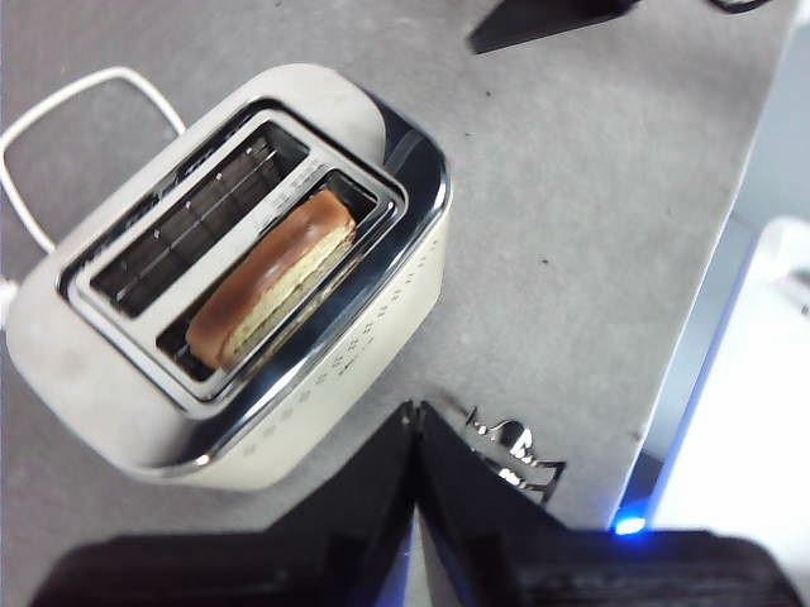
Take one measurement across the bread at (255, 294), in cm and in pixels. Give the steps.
Actual size ≈ 10.4 cm
Opposite edges: (195, 355), (344, 206)
Apparent size = √((344 - 195)² + (355 - 206)²) = 211 px
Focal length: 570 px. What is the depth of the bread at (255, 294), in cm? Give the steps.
Depth = focal length × actual size / apparent size = 570 × 10.4 / 211 = 28.1 cm
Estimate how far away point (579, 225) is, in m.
0.53
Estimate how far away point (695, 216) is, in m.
0.54
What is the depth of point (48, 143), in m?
0.56
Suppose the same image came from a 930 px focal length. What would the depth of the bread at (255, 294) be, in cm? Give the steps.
Depth = focal length × actual size / apparent size = 930 × 10.4 / 211 = 45.8 cm
